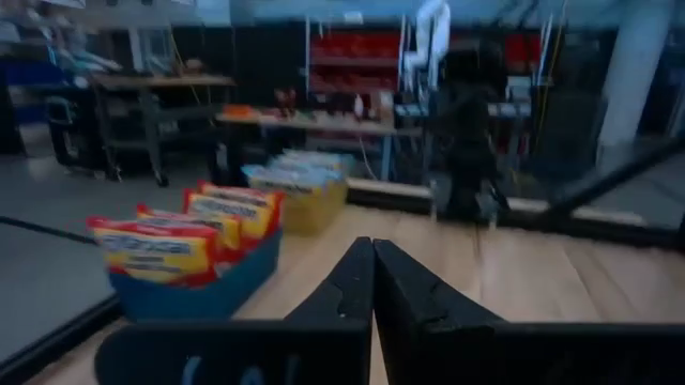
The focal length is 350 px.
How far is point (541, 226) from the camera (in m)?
0.64
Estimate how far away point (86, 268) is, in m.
2.04
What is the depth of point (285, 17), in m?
4.24
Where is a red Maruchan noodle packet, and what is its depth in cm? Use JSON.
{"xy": [163, 250], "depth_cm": 32.7}
